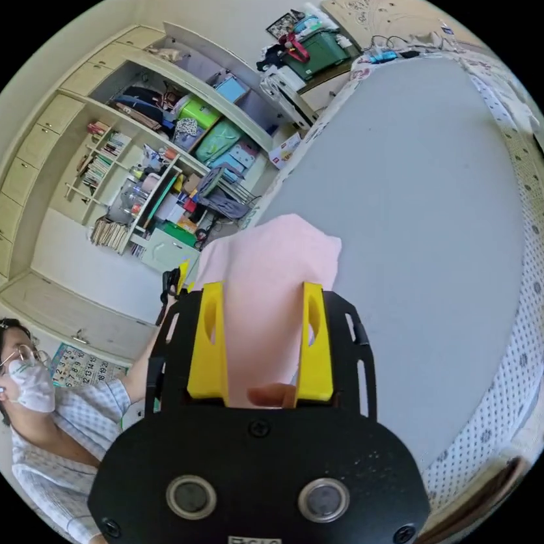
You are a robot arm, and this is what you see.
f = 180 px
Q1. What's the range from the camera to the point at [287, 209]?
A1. It's roughly 14.7 inches from the lens.

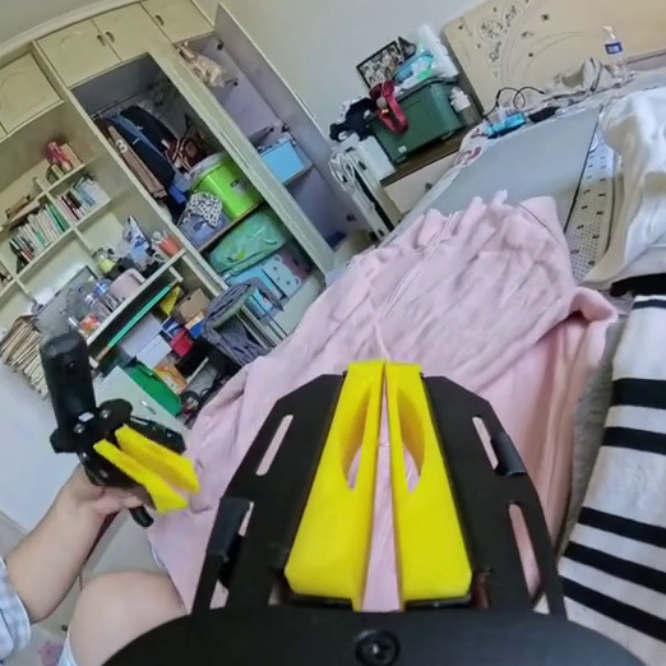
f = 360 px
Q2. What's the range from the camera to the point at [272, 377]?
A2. It's roughly 22.7 inches from the lens.

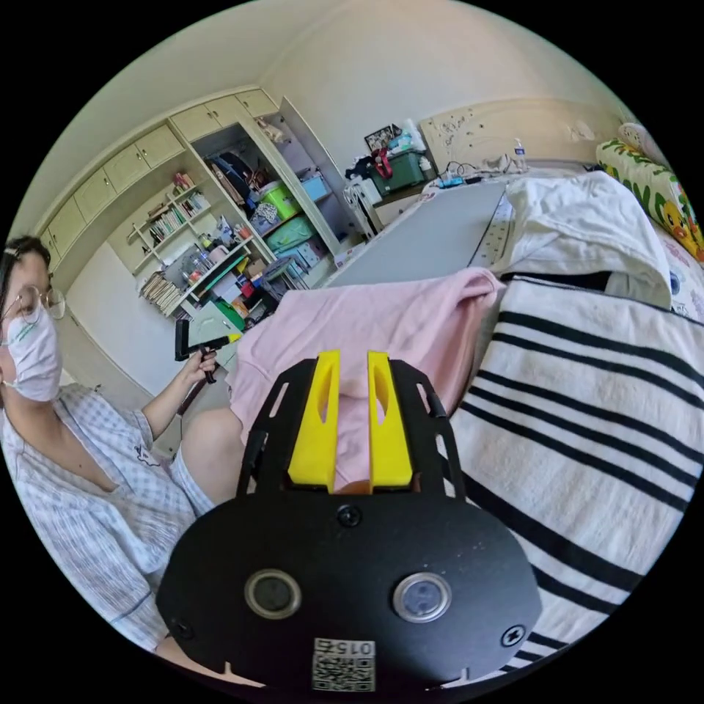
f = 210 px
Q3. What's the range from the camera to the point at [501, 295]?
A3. It's roughly 7.9 inches from the lens.

